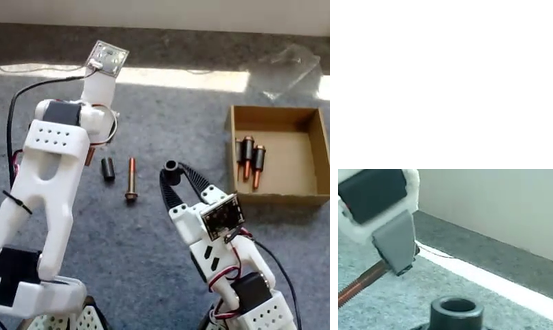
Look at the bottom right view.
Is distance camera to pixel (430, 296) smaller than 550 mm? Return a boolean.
True
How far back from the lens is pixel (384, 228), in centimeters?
That's 16.4 cm.
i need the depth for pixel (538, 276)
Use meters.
That's 0.436 m.
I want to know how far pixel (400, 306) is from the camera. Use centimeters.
34.9 cm.
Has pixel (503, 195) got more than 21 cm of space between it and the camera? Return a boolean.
True
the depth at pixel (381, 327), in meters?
0.317 m, roughly.
